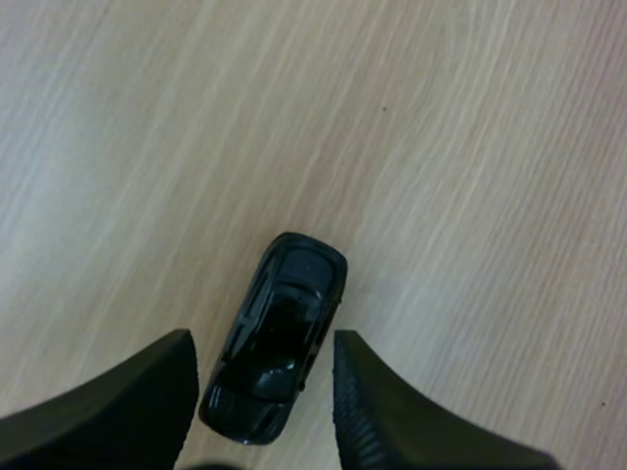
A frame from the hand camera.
> What depth does the camera see the black toy car at x=279, y=330 at? Tell me briefly.
I'd estimate 127 millimetres.
> Please tell me the depth of the spot at pixel x=288, y=380 as seen from the camera. Tell me briefly.
Close to 128 millimetres.
> Is the spot at pixel x=248, y=301 nearer the camera than the spot at pixel x=377, y=46, or is it the reverse? Tell me briefly.
That's the spot at pixel x=248, y=301.
> The spot at pixel x=565, y=325 or the spot at pixel x=115, y=159, farther from camera? Tell me briefly.
I'd go with the spot at pixel x=565, y=325.
> camera to the spot at pixel x=530, y=288 distance pls
Tell me briefly.
The spot at pixel x=530, y=288 sits about 160 millimetres away.
